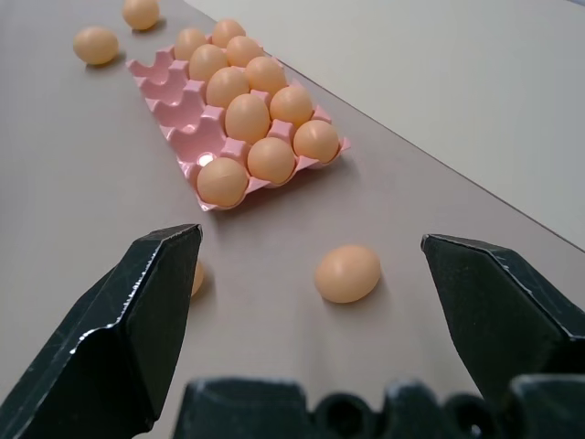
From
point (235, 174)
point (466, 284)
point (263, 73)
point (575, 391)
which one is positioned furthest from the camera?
point (263, 73)

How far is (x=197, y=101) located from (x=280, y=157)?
126 mm

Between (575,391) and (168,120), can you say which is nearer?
(575,391)

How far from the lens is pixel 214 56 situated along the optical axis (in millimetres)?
360

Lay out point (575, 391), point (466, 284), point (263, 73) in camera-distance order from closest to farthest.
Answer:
point (575, 391) → point (466, 284) → point (263, 73)

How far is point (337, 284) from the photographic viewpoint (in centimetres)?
20.7

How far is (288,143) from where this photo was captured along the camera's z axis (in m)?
0.302

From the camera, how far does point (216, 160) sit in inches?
10.91

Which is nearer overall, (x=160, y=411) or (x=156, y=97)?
(x=160, y=411)

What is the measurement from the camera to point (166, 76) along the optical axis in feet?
1.320

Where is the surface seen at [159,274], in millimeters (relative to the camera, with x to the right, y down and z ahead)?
(-24, 11, 68)

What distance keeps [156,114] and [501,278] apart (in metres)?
0.345

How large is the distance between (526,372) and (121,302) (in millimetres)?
71

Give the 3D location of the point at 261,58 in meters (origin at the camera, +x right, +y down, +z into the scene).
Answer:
(-0.026, -0.157, 0.351)

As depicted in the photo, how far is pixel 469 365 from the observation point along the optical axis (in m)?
0.079

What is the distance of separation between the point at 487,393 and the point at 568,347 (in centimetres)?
2.2

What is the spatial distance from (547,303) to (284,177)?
0.748 ft

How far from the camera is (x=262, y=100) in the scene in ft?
1.075

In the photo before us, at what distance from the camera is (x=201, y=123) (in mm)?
320

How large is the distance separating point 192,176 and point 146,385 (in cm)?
23.7

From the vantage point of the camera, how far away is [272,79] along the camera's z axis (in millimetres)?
344

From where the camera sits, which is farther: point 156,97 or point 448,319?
point 156,97

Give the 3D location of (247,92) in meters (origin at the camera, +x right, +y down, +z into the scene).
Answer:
(-0.038, -0.118, 0.337)
